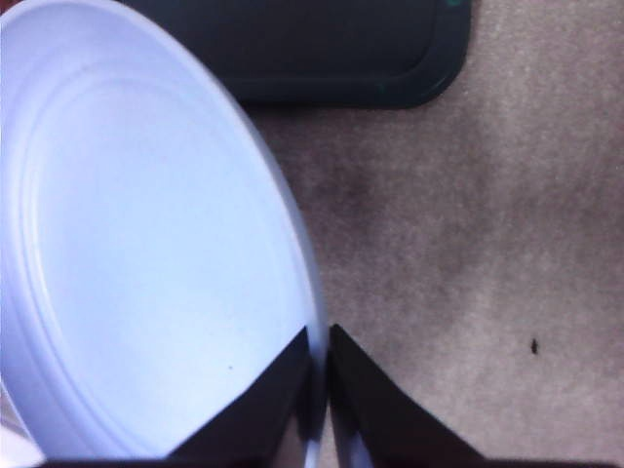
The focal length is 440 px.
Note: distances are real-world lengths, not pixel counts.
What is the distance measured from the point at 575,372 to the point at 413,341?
5.8 cm

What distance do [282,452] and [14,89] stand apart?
0.170m

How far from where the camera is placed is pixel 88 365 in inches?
7.94

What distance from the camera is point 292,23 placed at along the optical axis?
0.672ft

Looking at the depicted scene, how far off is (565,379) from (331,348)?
10.3cm

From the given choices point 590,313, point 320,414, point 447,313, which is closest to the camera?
point 320,414

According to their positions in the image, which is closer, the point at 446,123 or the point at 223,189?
the point at 223,189

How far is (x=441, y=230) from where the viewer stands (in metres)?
0.179

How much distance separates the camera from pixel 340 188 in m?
0.198

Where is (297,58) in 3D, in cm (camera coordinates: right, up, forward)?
(-1.0, 8.0, 20.3)

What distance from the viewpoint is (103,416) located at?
20.0 cm

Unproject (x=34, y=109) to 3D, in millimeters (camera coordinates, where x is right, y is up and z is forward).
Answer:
(-110, 47, 170)

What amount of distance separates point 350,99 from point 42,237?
0.150 metres

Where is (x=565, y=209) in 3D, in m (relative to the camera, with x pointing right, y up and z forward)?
(0.089, 0.009, 0.161)

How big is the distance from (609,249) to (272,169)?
0.412 ft

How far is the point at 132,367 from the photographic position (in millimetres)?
185

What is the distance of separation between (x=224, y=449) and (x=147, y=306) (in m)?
0.117

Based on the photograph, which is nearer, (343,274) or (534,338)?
(534,338)

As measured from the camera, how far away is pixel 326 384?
10.8cm

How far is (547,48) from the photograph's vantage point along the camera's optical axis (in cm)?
16.4

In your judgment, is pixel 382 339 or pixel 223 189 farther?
pixel 382 339

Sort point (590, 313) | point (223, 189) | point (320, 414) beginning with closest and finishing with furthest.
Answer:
point (320, 414) → point (223, 189) → point (590, 313)

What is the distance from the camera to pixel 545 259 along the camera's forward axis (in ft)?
0.535
